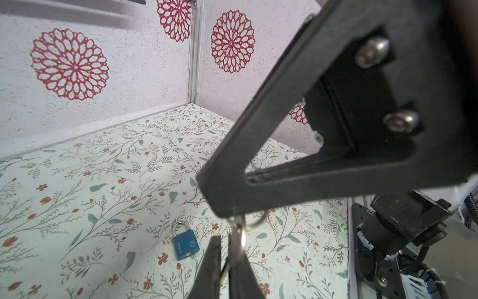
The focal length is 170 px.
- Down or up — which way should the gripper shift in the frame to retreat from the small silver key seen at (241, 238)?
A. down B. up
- A
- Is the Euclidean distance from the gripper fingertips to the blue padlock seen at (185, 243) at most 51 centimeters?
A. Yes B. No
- A
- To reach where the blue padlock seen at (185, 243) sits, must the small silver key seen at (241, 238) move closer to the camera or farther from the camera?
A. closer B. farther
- B
